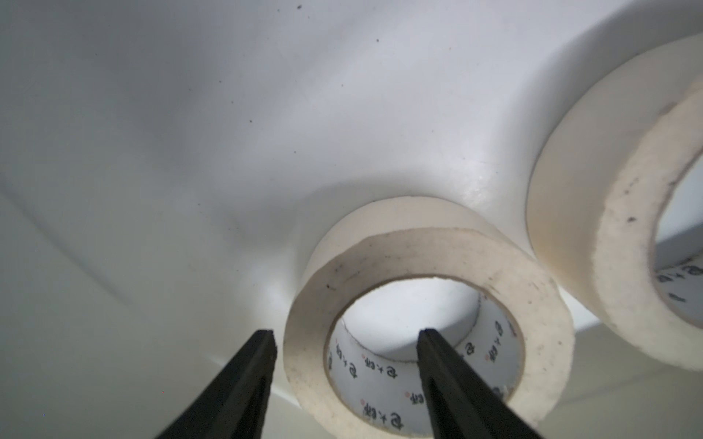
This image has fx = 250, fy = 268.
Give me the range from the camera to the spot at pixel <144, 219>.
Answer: About 132 millimetres.
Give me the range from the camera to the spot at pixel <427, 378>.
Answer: About 81 millimetres.
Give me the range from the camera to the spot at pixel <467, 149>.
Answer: About 108 millimetres.
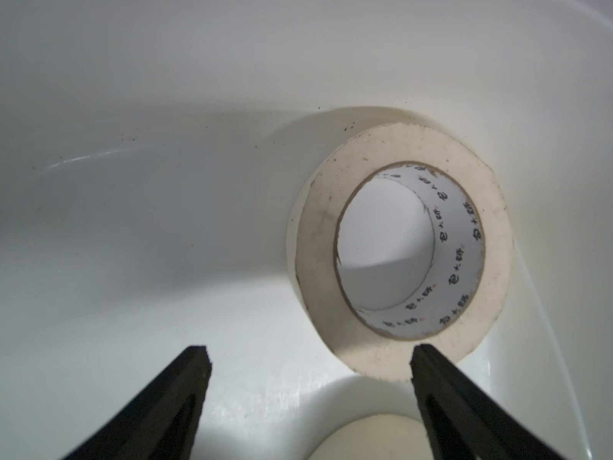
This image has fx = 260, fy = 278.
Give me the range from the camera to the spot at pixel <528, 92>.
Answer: About 105 millimetres.
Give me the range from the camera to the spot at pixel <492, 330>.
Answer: About 170 millimetres.
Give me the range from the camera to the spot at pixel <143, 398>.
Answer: About 68 millimetres.
